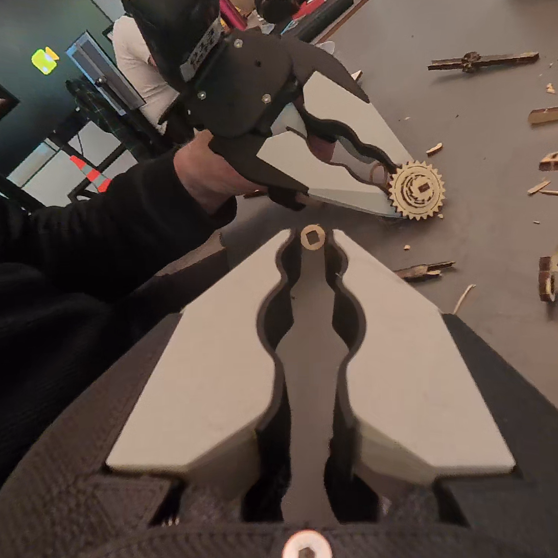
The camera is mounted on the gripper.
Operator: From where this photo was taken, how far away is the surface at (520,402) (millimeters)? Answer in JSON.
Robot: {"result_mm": 71}
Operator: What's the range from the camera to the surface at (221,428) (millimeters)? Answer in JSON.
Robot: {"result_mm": 70}
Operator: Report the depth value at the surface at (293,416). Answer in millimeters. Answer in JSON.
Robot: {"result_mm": 215}
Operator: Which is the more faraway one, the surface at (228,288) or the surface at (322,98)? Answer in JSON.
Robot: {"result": "surface at (322,98)"}
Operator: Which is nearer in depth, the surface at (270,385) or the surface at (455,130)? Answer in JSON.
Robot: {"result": "surface at (270,385)"}
